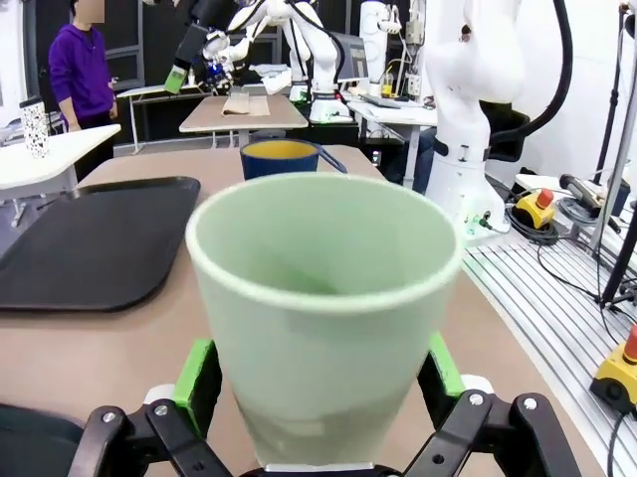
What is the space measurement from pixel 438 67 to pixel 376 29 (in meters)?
2.91

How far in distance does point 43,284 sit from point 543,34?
11.556 feet

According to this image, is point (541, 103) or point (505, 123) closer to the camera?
point (505, 123)

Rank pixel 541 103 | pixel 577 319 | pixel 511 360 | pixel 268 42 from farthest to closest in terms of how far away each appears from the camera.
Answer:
1. pixel 268 42
2. pixel 541 103
3. pixel 577 319
4. pixel 511 360

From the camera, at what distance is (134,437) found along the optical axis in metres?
0.08

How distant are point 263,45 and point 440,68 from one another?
4.14m

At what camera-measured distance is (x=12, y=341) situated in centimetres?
24.4

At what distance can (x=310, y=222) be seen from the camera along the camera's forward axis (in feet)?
0.45

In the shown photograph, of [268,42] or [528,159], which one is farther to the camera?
[268,42]

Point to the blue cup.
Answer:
(282, 156)

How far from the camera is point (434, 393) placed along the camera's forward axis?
0.357 feet

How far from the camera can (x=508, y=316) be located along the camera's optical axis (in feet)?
1.70

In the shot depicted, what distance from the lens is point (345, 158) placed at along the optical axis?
72.4cm

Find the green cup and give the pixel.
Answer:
[324, 298]

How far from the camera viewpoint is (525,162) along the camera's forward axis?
2.90 m

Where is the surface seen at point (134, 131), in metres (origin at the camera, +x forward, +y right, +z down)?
(3.899, -2.248, -1.396)

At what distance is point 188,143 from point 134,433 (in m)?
4.57

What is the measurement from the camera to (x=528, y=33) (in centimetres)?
245.1

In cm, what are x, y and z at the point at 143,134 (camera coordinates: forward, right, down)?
(404.7, -219.2, -139.4)
